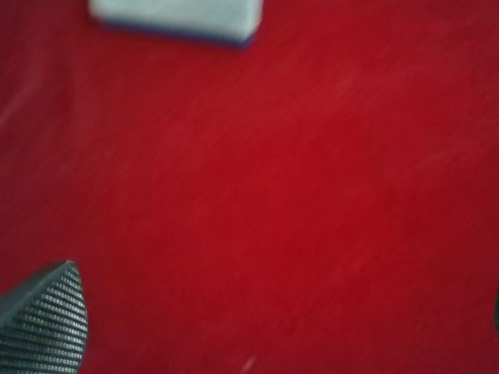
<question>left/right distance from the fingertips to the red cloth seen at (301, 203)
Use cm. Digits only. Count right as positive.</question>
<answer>1.8</answer>
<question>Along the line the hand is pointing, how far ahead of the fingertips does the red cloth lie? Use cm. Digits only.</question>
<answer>22.0</answer>
